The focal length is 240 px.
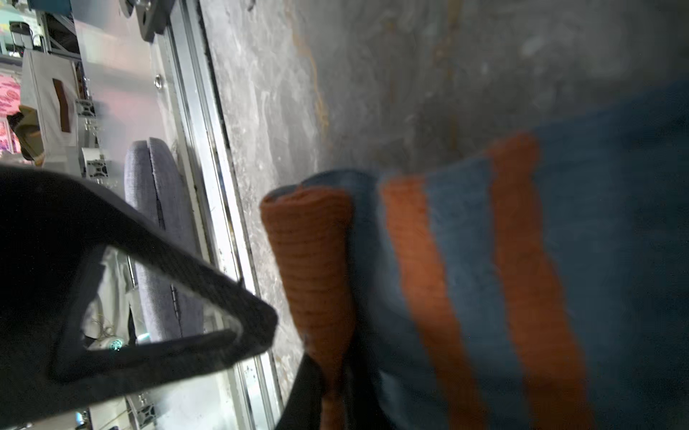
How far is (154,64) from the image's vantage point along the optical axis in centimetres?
20.2

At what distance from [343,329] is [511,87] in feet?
0.238

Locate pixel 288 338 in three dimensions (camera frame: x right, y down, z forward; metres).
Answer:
(-0.023, 0.064, 0.128)

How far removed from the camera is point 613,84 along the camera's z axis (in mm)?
44

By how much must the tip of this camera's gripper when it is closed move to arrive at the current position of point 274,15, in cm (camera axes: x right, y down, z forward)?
(-2.3, -12.7, 0.8)

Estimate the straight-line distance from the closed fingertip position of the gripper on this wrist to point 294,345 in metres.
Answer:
0.040

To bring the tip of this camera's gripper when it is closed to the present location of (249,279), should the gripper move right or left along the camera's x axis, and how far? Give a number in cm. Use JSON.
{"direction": "left", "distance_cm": 4.9}

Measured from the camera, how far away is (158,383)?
77 mm

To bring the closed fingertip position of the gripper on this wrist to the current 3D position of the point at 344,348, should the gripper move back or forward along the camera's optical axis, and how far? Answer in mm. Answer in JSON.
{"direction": "back", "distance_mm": 20}

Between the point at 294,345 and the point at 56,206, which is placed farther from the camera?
the point at 294,345

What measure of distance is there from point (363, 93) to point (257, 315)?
0.260 ft

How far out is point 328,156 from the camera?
0.092m

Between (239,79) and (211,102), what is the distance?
3.5 cm

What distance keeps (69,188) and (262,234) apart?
0.249 ft

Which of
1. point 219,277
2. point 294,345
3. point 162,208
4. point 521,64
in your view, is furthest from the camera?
point 162,208

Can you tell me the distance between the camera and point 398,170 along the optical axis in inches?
2.91

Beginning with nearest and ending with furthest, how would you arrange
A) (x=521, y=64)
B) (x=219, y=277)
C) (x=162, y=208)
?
(x=521, y=64), (x=219, y=277), (x=162, y=208)

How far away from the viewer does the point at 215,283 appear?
0.080 meters

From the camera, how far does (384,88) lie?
7.4 cm

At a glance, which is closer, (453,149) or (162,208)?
(453,149)

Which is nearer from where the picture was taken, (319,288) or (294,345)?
(319,288)

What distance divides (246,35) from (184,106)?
0.289 ft

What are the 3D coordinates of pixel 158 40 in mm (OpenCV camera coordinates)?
(-135, -124, 189)

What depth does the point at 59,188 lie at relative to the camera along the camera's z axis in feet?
0.223

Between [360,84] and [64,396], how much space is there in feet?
0.403

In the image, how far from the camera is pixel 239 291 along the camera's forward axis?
0.271 ft

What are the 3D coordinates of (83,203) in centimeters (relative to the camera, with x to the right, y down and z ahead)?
(-7.2, -0.2, 7.0)
